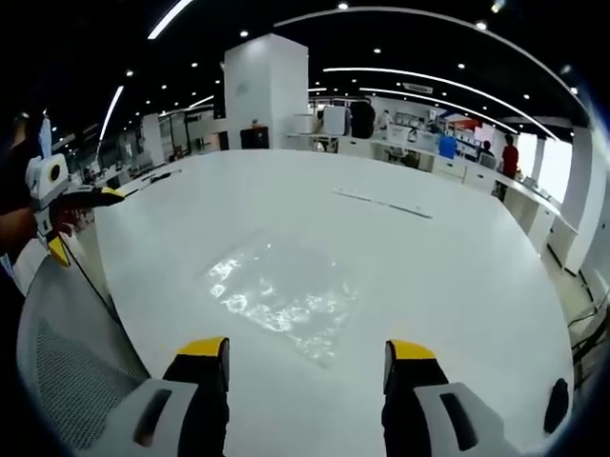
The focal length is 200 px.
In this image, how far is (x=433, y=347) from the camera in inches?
7.27

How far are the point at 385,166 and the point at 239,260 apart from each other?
882 millimetres

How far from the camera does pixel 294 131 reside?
2.508m

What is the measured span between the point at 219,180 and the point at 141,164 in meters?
4.925

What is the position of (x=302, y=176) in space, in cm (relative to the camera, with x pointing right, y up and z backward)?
(-1.1, 24.4, -71.6)

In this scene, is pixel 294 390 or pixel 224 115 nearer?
pixel 294 390

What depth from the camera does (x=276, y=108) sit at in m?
2.172

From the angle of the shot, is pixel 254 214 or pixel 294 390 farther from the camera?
pixel 254 214

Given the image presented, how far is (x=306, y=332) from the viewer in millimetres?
219

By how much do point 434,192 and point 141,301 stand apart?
892 mm

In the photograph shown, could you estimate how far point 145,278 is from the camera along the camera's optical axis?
0.280 meters

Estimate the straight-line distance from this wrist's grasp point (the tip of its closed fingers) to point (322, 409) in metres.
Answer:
0.104

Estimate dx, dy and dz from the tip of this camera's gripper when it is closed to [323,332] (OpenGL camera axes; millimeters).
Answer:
(10, -50, -92)

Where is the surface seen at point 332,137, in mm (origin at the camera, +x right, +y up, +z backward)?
(333, 1319, -2268)

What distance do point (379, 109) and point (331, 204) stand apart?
616.9 cm

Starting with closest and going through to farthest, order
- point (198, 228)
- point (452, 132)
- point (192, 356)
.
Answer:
1. point (192, 356)
2. point (198, 228)
3. point (452, 132)

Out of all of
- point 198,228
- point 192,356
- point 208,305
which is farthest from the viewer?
point 198,228

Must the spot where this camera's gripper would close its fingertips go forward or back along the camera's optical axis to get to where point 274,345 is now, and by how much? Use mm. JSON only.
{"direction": "forward", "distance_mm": 77}

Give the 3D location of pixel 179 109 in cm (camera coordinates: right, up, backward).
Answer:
(-359.0, 380.3, -399.1)

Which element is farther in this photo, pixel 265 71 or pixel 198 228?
pixel 265 71

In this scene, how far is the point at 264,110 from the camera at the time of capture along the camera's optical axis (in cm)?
217.3

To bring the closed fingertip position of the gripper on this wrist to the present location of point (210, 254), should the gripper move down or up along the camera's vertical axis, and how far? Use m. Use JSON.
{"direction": "up", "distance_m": 0.034}

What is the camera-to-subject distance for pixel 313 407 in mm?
145

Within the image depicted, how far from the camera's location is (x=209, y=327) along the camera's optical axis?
8.58 inches

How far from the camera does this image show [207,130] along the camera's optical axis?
4508mm

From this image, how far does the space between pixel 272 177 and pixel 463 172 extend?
2407 mm

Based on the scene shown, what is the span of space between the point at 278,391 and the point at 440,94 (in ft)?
23.726
